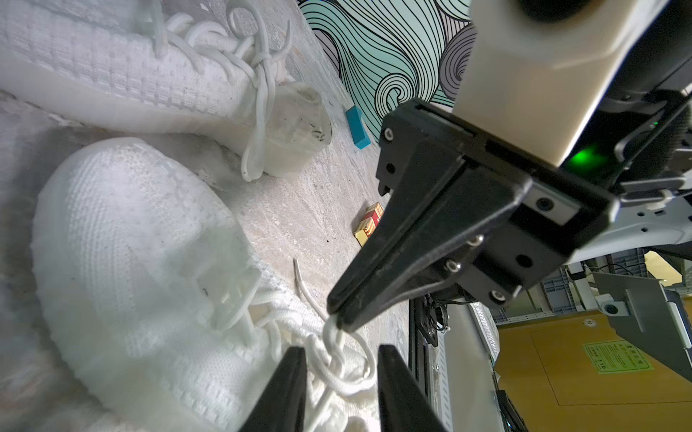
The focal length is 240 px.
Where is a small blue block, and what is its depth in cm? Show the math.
Pixel: (354, 114)
Opposite edges: (352, 107), (364, 148)
Size in the image = sqrt((364 - 352)^2 + (148 - 107)^2) = 43 px
Real size ≈ 8.2 cm
Distance from the camera = focal length * real size / size in the image = 240 * 8.2 / 43 = 45.8 cm
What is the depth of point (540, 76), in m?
0.086
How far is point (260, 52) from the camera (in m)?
0.166
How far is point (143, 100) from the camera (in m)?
0.134
